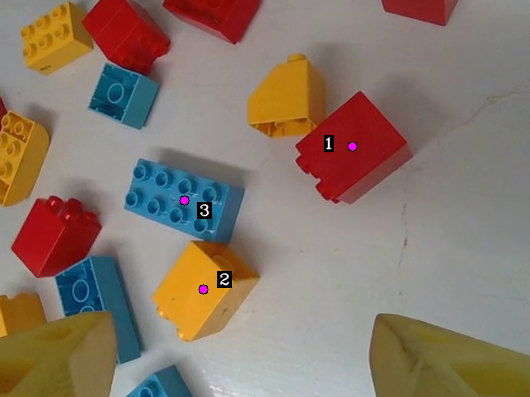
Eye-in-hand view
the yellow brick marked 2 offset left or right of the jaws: 1.9 centimeters left
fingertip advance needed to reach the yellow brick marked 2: 9.9 centimeters
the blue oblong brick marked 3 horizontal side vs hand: Left
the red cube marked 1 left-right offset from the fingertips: 4.8 centimeters right
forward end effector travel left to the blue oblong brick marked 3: 14.3 centimeters
